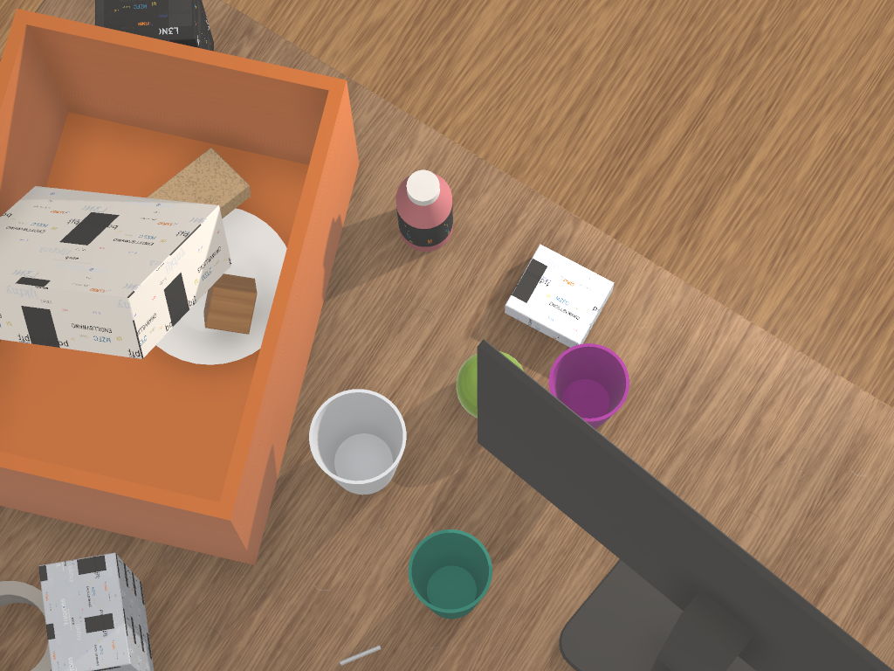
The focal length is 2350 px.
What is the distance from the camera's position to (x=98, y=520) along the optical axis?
6.956 ft

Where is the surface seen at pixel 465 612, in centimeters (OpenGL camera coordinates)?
(1.7, -24.7, -209.1)

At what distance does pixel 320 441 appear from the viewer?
6.935 feet

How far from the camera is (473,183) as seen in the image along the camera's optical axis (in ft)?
7.394

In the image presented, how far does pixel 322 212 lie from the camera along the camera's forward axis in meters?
2.084

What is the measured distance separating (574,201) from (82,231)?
1307 mm

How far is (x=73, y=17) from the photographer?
90.73 inches

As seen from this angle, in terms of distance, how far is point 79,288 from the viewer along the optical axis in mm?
1948

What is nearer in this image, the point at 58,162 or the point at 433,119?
the point at 58,162

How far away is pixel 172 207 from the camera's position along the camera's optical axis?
2048 millimetres

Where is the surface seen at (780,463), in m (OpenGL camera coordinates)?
(0.309, -0.119, -2.178)

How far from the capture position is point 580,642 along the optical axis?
2126 mm

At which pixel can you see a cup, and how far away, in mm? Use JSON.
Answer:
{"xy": [450, 572], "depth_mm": 2151}

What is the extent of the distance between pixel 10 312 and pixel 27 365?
0.222 metres

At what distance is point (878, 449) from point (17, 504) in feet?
2.611

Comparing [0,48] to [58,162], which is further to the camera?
[0,48]

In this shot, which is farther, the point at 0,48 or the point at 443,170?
the point at 0,48

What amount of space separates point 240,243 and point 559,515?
39.7 cm
